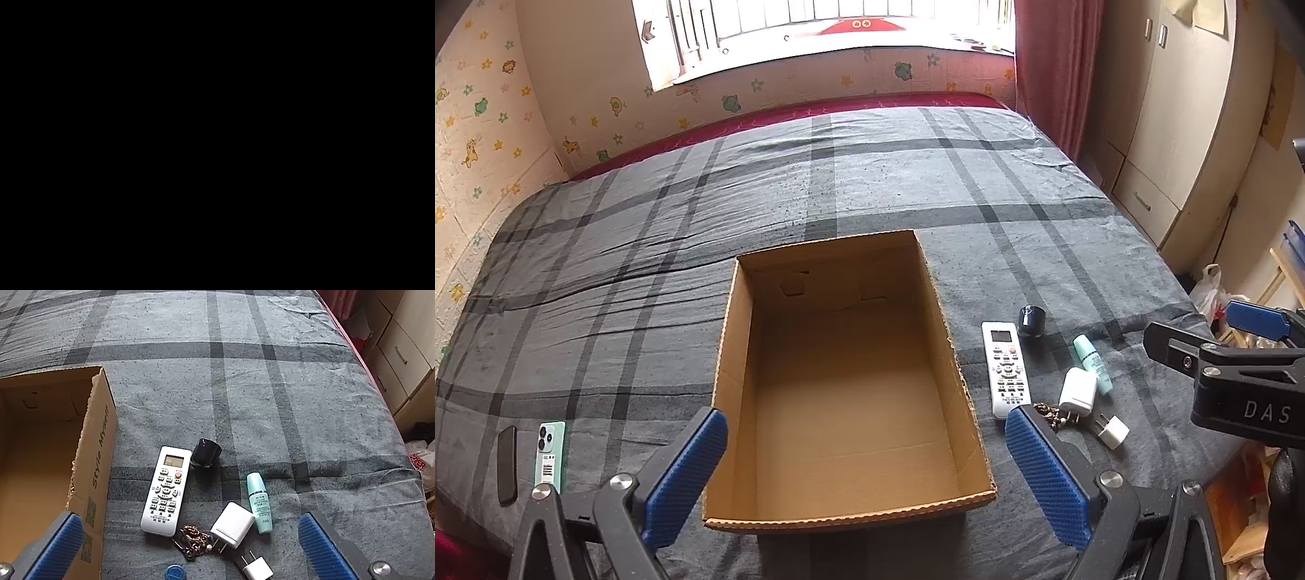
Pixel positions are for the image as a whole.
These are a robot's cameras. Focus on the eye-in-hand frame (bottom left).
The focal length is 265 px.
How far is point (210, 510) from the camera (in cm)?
35.9
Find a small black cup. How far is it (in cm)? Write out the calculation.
Location: (206, 453)
Edges: (198, 467), (213, 441)
Apparent span = sqrt((213 - 198)^2 + (467 - 441)^2) = 30 px
Real span: about 4.2 cm
Depth = focal length * real span / apparent span = 265 * 4.2 / 30 = 37.1 cm
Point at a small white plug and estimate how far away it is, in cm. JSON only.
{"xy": [257, 569], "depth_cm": 29.3}
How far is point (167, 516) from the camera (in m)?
0.337
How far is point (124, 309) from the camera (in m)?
0.632
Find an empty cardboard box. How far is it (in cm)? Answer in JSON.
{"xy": [98, 448], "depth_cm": 33.7}
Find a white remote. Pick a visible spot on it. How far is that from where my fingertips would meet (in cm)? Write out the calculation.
Where the fingertips would meet: at (194, 509), depth: about 12.9 cm
White remote: at (166, 491), depth: about 35.7 cm
Ahead = object depth - fingertip depth = 35.7 - 12.9 = 22.8 cm
Right of the fingertips: about -3.7 cm
Down from the fingertips: about 3.9 cm
Distance = sqrt(ahead^2 + right^2 + down^2) = sqrt(22.8^2 + (-3.7)^2 + 3.9^2) = 23.4 cm
